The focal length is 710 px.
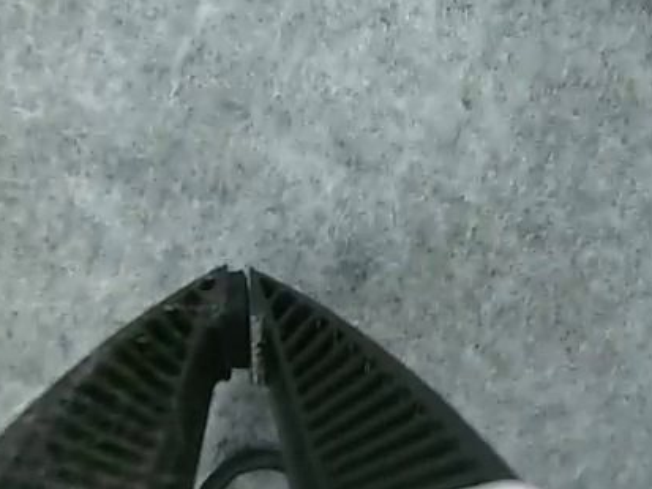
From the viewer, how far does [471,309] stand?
0.142m

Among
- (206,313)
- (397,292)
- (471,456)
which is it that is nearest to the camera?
(471,456)

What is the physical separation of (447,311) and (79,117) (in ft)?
0.257

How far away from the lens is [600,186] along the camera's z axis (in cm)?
14.6

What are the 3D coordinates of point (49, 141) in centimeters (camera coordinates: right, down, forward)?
(-5.0, -1.9, 12.7)

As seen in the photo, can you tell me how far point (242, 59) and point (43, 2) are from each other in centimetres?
3.7

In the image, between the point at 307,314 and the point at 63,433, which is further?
the point at 307,314

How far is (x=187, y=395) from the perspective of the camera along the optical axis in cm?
9.7

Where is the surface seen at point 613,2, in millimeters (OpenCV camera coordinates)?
(58, -49, 145)

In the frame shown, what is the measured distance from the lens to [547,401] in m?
0.146

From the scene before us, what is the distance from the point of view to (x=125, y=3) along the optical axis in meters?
0.128

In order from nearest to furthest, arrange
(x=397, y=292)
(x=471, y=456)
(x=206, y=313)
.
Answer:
(x=471, y=456), (x=206, y=313), (x=397, y=292)

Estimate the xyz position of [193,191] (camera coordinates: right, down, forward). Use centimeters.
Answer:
(-2.5, -1.0, 13.2)

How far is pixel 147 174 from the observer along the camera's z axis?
0.427 ft

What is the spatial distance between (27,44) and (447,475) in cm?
10.0

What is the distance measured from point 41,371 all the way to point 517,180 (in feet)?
0.317

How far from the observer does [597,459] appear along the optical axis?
0.149 metres

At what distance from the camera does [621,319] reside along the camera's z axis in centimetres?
14.8

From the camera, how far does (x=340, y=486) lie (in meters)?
0.083

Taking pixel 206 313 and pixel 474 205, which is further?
pixel 474 205

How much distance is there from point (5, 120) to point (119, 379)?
0.058 meters

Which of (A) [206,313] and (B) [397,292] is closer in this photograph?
(A) [206,313]

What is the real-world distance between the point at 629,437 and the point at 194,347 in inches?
3.75
